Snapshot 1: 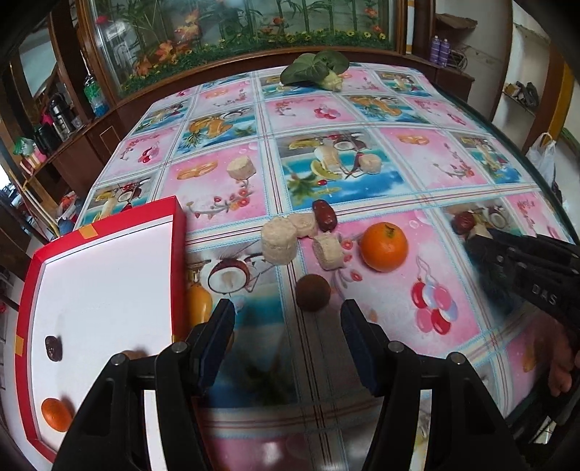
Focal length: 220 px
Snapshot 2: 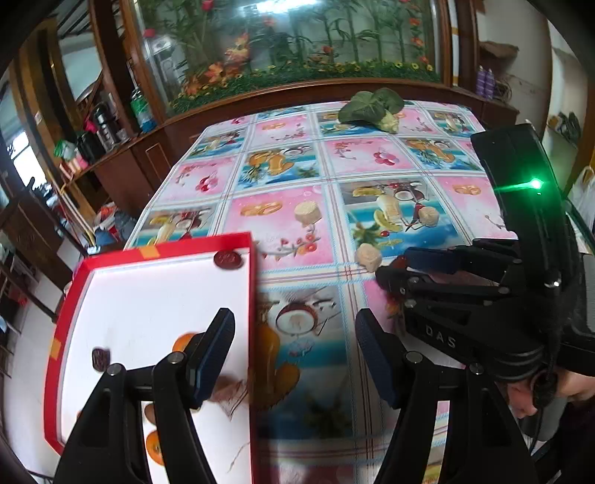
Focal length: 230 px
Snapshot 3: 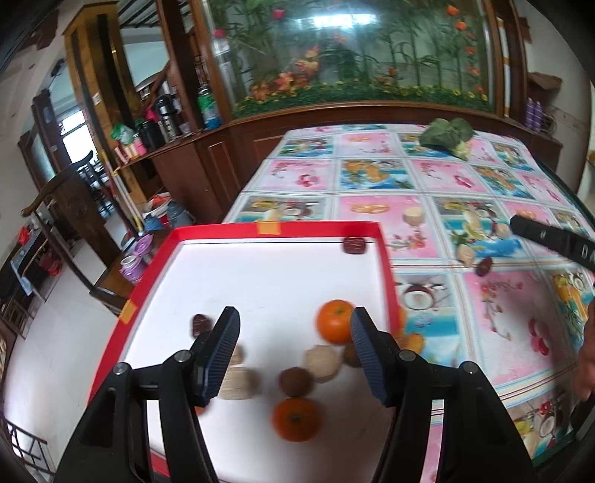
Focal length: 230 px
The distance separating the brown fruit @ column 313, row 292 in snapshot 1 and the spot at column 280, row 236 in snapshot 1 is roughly 4 centimetres.
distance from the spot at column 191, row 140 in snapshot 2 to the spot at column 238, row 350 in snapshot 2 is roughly 140 centimetres
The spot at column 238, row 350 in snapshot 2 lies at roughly 16 centimetres from the camera.
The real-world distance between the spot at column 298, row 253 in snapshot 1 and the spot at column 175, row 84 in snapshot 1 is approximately 128 centimetres.
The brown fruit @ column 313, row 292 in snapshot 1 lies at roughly 13 centimetres from the camera.
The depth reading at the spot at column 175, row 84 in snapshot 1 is 87 centimetres.
